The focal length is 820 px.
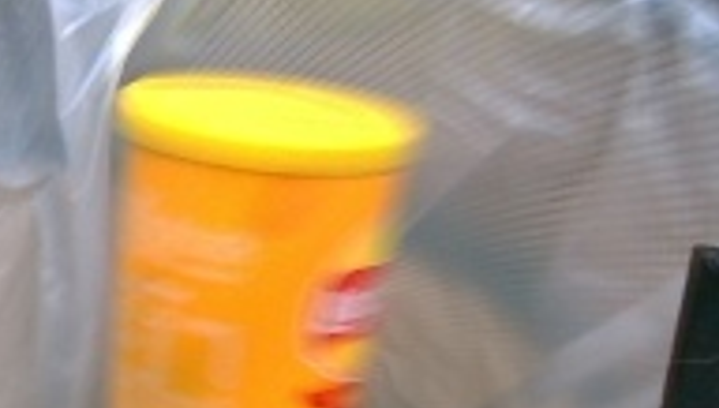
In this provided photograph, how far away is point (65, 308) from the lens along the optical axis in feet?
0.785

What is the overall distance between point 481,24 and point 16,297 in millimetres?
152

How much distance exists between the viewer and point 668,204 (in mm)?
211

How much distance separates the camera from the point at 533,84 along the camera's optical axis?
21.6cm

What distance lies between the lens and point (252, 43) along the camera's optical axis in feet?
0.717

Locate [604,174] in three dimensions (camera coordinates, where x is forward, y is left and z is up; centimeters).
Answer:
(21.8, -6.0, 0.7)

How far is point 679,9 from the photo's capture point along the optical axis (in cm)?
19.3

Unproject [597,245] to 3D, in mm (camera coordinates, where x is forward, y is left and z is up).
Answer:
(227, -61, -11)

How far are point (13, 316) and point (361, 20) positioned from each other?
0.438 ft

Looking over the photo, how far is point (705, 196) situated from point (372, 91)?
3.33 inches

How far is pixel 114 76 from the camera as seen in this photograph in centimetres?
20.4

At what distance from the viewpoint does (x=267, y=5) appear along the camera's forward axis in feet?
0.701

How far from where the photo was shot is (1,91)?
0.199 metres

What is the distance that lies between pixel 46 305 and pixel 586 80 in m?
0.164

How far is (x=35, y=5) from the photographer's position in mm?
194

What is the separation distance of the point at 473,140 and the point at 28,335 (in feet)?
0.473

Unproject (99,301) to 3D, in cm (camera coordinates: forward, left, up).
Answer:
(23.9, 8.0, -3.0)
